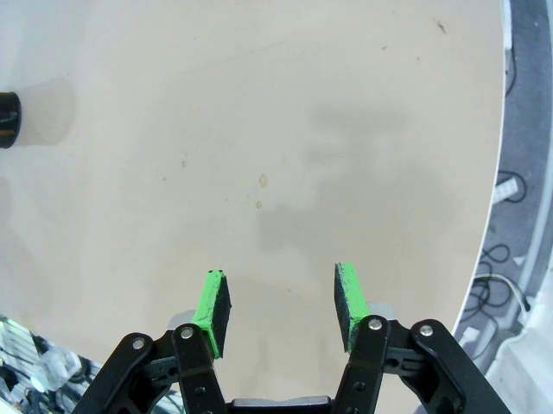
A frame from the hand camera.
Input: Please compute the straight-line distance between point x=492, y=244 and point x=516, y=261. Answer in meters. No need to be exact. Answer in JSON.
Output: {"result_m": 0.17}
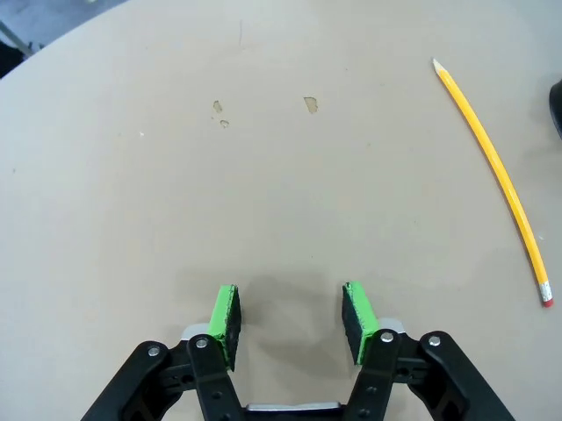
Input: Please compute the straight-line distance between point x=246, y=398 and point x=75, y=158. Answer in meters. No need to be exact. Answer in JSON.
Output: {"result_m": 0.20}
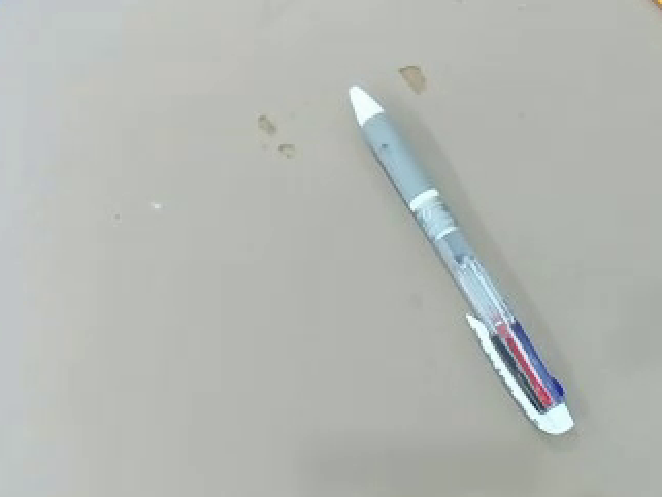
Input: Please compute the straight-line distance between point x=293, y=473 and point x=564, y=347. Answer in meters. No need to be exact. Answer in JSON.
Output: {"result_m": 0.10}
